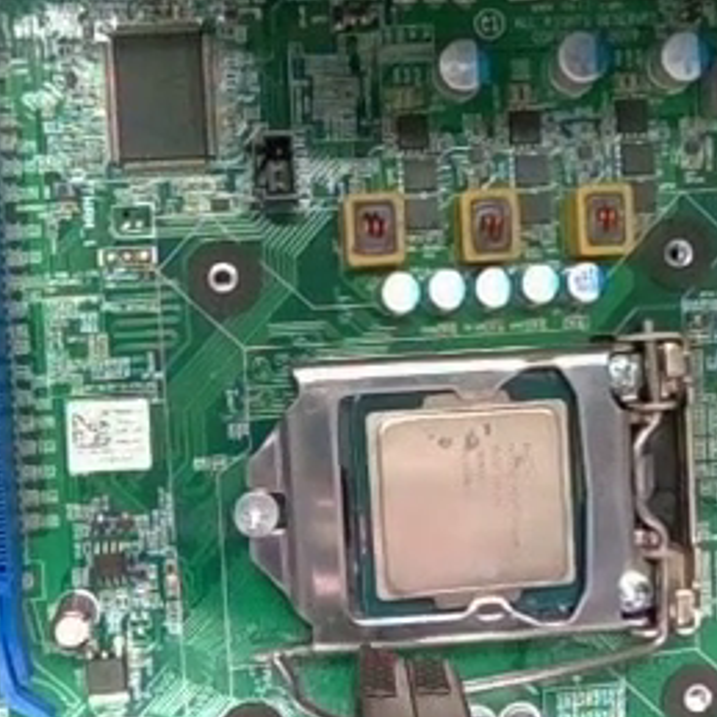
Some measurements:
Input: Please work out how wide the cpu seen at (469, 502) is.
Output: 3.2 cm
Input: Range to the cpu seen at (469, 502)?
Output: 17.6 cm
